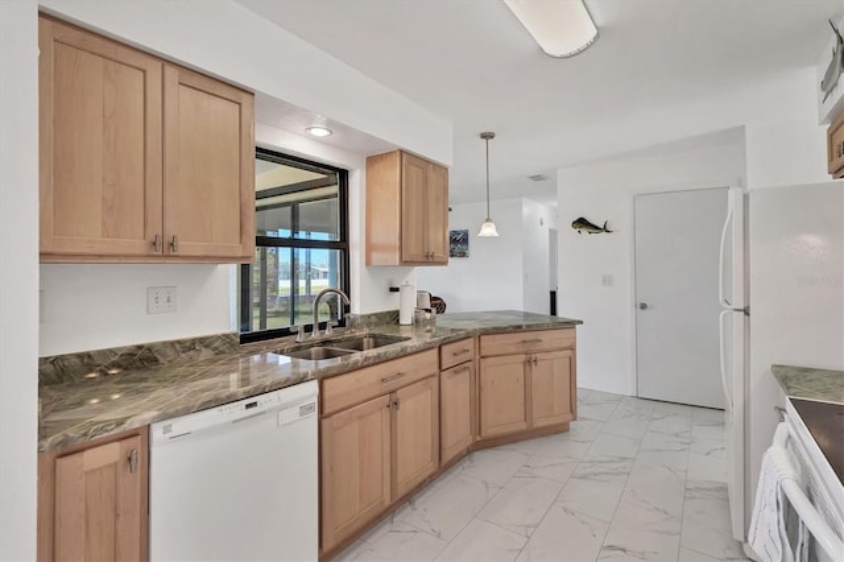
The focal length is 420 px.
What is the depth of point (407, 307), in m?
3.113
